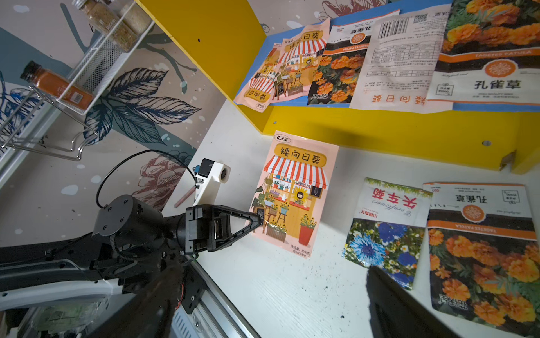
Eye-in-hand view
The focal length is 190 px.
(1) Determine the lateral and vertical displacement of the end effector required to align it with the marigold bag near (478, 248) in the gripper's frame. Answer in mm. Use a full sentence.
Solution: It's 287 mm to the right and 124 mm down in the gripper's frame.
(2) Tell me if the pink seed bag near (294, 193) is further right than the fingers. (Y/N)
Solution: Y.
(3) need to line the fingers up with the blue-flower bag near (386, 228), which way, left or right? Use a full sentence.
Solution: From the hand's current position, the blue-flower bag near (386, 228) is to the right.
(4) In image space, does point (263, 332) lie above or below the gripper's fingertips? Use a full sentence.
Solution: In the picture, point (263, 332) is below the gripper's fingertips.
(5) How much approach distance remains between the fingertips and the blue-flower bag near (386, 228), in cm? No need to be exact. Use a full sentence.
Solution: Moving straight along its axis, the tool tip reaches the level of the blue-flower bag near (386, 228) after 19 cm.
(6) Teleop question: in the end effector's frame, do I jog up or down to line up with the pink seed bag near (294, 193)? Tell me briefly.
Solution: You'd move down.
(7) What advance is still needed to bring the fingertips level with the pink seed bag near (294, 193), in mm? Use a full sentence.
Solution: Measured along the approach axis, the fingertips are short of the pink seed bag near (294, 193) by 193 mm.
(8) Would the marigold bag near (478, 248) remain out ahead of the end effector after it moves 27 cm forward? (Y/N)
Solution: N.
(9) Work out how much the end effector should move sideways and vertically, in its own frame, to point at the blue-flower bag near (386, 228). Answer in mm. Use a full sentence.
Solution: The gripper should go 195 mm to the right and 146 mm down.
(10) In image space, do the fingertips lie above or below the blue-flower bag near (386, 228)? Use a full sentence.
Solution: In the image, the fingertips are below the blue-flower bag near (386, 228).
